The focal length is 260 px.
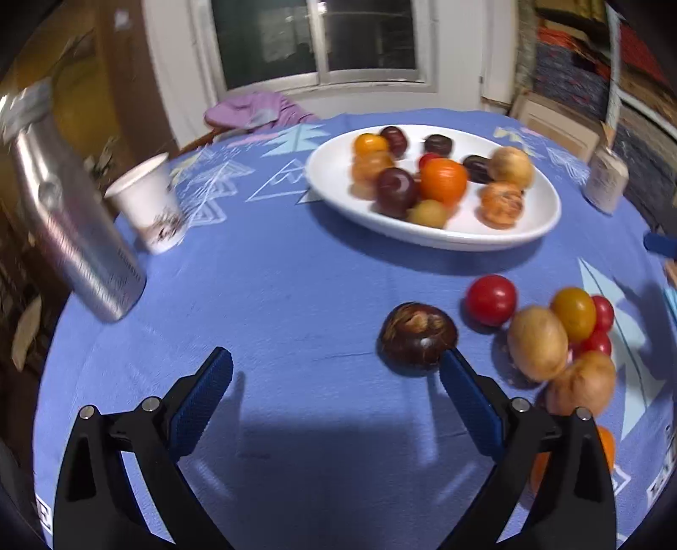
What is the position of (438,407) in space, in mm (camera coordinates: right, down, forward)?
(53, 66, 115)

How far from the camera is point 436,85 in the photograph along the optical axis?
1023mm

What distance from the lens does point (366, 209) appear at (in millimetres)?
218

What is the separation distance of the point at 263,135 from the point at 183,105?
99.1cm

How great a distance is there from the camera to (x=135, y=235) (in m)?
0.259

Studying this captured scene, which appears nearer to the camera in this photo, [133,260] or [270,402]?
[270,402]

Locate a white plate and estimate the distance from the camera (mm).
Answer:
[338, 177], 252 mm

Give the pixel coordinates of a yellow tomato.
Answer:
[573, 313]

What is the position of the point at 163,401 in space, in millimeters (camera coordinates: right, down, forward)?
(-57, 41, 66)

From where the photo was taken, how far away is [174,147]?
3.310 feet

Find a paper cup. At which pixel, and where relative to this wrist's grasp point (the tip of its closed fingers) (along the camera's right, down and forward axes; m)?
(148, 207), offset (-0.171, -0.100, 0.058)

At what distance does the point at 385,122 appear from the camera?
40.4cm

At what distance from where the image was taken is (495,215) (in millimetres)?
177

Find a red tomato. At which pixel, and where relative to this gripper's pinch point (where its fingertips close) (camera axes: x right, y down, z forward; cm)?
[491,300], offset (8.6, -2.3, -0.7)

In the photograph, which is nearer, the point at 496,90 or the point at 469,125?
the point at 469,125

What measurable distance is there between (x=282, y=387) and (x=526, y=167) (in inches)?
9.81

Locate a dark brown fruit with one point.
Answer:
(416, 334)

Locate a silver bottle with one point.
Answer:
[72,220]

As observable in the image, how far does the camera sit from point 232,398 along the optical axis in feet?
0.417

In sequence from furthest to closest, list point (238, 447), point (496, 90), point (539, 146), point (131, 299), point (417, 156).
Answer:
point (496, 90), point (539, 146), point (417, 156), point (131, 299), point (238, 447)

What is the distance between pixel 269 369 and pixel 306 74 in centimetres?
142.7

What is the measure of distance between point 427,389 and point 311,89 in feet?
4.519

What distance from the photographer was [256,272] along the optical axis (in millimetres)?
191
